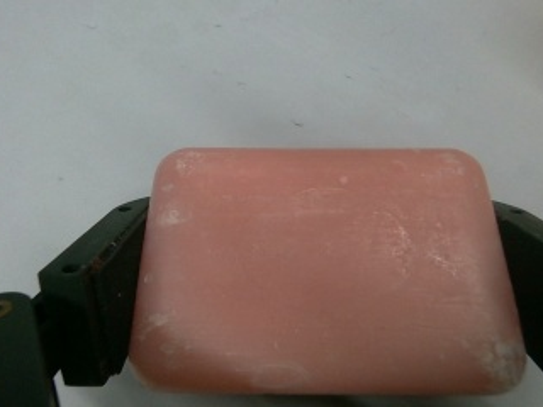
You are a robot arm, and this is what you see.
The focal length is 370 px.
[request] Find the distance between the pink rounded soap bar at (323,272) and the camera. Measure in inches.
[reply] about 2.7 inches
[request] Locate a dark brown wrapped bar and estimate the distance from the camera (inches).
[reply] No dark brown wrapped bar in view, so I can't say.
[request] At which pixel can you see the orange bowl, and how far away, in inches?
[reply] I can't find the orange bowl in this picture.
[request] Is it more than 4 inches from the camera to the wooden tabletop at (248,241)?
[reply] There isn't a wooden tabletop in this view.
